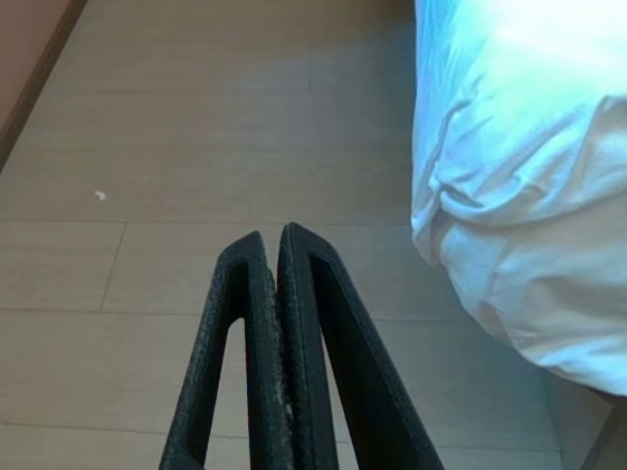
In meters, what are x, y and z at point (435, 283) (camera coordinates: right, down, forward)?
(0.171, 0.071, 1.085)

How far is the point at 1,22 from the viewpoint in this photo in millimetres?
1277

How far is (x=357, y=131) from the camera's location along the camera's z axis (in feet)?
4.52

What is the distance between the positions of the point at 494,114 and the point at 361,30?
122.1 centimetres

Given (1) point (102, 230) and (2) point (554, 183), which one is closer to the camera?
(2) point (554, 183)

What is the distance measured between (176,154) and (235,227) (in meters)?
0.23

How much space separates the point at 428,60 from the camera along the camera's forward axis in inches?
24.27

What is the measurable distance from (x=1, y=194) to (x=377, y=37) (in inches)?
33.78

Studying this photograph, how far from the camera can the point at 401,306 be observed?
1047mm

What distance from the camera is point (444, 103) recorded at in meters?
0.55

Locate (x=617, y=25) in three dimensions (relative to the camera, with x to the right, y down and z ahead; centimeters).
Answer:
(17.8, -12.4, 47.3)

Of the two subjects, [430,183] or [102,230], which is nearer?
[430,183]

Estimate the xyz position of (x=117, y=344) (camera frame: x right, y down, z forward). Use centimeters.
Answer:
(-27.2, 15.2, 98.7)

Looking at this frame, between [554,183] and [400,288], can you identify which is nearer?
[554,183]

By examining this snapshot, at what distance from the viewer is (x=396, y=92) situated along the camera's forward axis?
1470mm

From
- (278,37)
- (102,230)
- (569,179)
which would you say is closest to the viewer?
(569,179)

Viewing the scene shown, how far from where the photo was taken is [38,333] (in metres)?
0.99

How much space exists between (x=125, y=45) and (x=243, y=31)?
0.26 metres

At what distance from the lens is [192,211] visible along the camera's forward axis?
1205 mm

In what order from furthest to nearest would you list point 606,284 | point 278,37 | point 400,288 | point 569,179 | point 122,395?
point 278,37 > point 400,288 > point 122,395 > point 606,284 > point 569,179

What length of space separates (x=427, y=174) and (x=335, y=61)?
103.5 cm

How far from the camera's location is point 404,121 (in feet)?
4.59

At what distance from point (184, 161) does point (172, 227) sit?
0.598 ft
